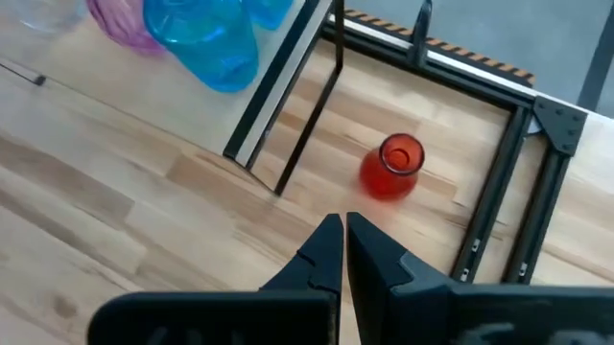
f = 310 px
Ranking point (517,129) and point (592,82) by distance from the camera, which comes out farther?
Answer:
point (592,82)
200 mm: is point (173,168) farther than that from the camera? Reply YES or NO.
Answer:
YES
How much depth separates point (264,88) from point (69,167)?
Answer:
approximately 190 mm
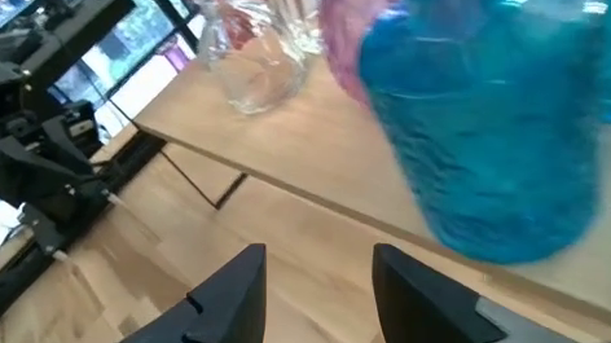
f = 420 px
Ranking point (155,117) and point (89,300) by distance from the camera, which comes out farther?
Answer:
point (89,300)
700 mm: is point (31,47) farther than that from the camera? Reply YES or NO.
Answer:
YES
How much depth separates point (198,119) from point (197,163)?
Answer:
approximately 241 mm
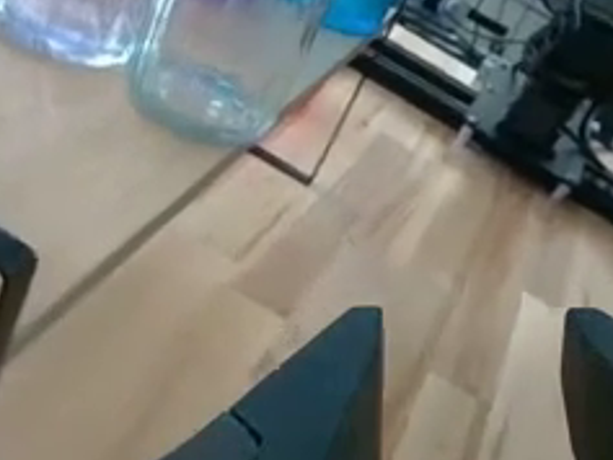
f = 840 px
Ranking point (146,432) and point (428,347) by distance from the camera, which comes out farther?
Answer:
point (428,347)
1000 mm: is point (464,254) farther than that from the camera? Reply YES or NO.
Answer:
NO
